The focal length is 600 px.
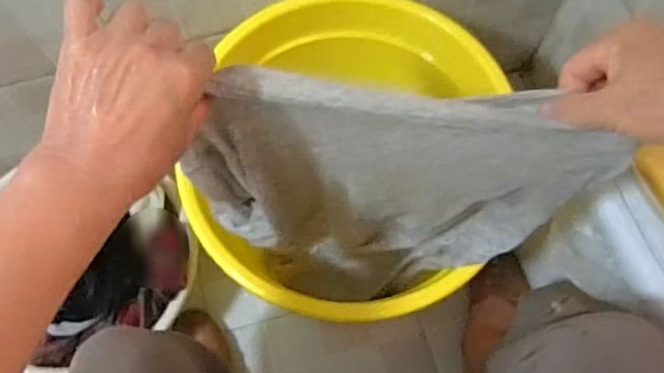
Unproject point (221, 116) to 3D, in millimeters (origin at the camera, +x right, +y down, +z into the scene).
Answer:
(-80, -51, 434)

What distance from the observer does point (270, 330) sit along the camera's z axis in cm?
86.2

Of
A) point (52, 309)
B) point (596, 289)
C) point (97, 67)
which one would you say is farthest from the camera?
point (596, 289)

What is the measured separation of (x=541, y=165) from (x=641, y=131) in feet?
0.327

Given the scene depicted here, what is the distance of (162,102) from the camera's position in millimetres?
329

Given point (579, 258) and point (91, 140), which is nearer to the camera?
point (91, 140)

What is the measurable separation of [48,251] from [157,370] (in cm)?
17.2

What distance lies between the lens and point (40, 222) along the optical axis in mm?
291

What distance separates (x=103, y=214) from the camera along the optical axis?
315mm

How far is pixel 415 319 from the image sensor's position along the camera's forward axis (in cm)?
87.6

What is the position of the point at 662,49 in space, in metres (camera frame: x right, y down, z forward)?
(0.174, -0.072, 0.314)

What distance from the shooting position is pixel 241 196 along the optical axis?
54.0 cm

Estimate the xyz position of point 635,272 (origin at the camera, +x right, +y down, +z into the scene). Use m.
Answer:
(0.291, 0.082, 0.570)

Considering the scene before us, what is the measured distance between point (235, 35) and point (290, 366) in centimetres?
47.1

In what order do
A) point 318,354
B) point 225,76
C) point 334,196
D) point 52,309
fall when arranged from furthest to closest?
point 318,354
point 334,196
point 225,76
point 52,309

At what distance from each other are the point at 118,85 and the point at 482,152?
246mm

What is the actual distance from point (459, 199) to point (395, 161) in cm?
7.6

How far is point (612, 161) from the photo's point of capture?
0.391 meters

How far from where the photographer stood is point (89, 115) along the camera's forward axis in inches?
12.74

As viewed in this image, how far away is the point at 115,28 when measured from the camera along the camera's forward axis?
340 mm

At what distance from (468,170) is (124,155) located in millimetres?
250

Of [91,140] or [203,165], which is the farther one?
[203,165]

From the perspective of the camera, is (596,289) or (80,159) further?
(596,289)
